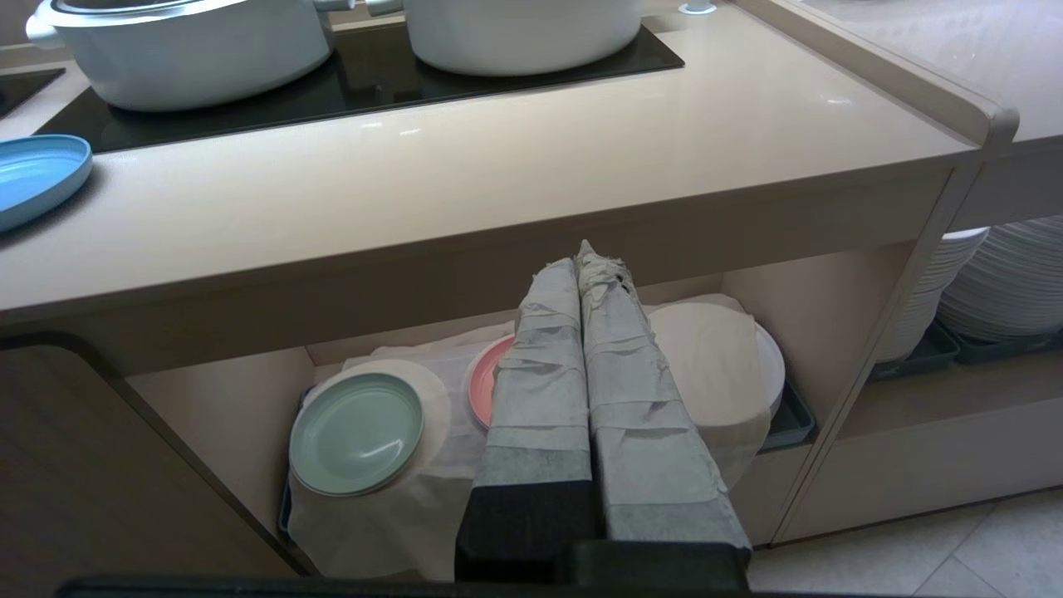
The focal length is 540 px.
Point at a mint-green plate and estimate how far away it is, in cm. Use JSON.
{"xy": [360, 426], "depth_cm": 76.4}
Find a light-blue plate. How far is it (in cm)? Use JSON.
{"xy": [46, 160], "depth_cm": 55.6}
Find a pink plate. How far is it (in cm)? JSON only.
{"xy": [477, 397], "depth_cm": 77.2}
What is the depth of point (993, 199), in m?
0.498
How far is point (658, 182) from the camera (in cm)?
44.4
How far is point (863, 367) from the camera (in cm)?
67.1
